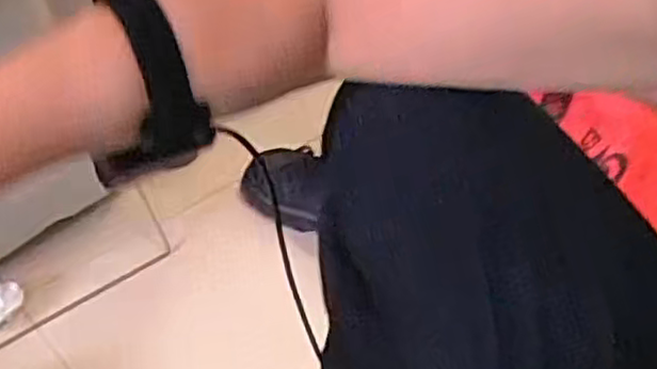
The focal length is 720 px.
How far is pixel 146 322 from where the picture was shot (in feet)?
2.71

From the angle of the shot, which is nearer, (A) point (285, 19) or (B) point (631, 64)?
(B) point (631, 64)

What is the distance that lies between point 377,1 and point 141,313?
0.60 meters

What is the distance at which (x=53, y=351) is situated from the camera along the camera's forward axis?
0.76m

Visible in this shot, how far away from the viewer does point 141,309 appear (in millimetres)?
834

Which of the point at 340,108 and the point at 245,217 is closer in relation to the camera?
the point at 340,108

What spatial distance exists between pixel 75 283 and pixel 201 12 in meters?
0.59

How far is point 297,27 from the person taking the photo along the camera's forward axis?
14.23 inches

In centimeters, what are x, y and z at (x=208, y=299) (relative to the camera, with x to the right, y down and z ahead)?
(-14.3, 13.6, 85.6)

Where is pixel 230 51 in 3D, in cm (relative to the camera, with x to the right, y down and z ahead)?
(-4.9, -6.7, 36.0)

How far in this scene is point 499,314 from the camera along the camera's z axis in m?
0.38

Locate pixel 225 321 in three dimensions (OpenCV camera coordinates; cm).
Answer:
(-12.0, 15.9, 83.9)

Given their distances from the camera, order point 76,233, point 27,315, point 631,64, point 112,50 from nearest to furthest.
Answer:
point 631,64 < point 112,50 < point 27,315 < point 76,233

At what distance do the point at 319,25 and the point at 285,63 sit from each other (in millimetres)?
28

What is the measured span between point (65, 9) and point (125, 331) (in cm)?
37.1

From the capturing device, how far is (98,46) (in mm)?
332

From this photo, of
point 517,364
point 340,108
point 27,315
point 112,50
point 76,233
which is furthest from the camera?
point 76,233

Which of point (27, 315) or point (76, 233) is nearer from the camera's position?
point (27, 315)

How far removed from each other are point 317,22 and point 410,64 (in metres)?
0.06

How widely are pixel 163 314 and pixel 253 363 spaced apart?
4.80 inches

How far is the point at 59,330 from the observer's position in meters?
0.79

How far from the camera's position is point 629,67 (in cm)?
30.1

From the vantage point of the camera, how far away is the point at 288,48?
371mm
